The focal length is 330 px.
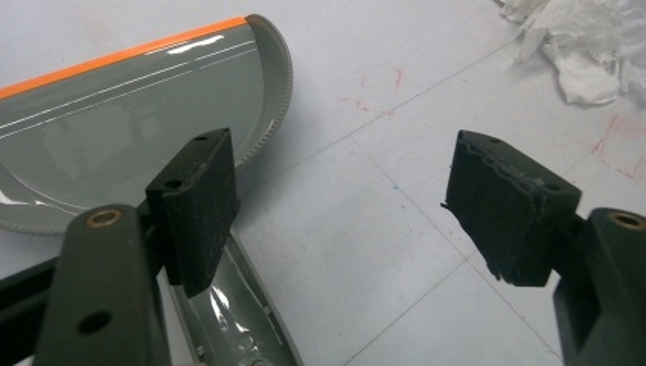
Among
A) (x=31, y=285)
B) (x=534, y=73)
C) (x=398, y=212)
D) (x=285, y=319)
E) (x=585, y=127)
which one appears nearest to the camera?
(x=31, y=285)

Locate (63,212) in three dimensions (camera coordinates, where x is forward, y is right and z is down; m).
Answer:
(0.159, -0.126, 0.015)

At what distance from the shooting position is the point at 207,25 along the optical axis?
9.16 inches

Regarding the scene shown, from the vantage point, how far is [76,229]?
6.9 cm

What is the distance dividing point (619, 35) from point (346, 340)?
294 millimetres

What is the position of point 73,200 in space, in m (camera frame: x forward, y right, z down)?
(0.165, -0.125, 0.009)

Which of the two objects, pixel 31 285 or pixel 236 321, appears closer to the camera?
pixel 31 285

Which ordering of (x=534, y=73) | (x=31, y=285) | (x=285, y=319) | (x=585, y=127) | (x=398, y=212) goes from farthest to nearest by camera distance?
(x=534, y=73), (x=585, y=127), (x=398, y=212), (x=285, y=319), (x=31, y=285)

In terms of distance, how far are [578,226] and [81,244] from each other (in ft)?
0.347

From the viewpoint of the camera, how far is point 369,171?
182mm

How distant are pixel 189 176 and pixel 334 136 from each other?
123 mm

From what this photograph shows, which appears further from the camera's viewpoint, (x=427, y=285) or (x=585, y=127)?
(x=585, y=127)

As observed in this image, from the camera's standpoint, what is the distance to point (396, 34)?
0.245 meters

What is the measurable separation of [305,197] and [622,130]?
0.666 feet

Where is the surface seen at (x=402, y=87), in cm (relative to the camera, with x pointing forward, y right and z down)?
(21.8, 5.4, -6.3)

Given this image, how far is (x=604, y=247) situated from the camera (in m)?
0.062

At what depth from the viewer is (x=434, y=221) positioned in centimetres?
16.8

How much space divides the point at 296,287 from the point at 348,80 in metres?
0.138

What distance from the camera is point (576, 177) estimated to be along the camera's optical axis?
18.6 centimetres

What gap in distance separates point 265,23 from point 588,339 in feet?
0.721

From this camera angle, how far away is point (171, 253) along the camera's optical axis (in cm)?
7.9

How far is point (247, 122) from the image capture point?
195 millimetres
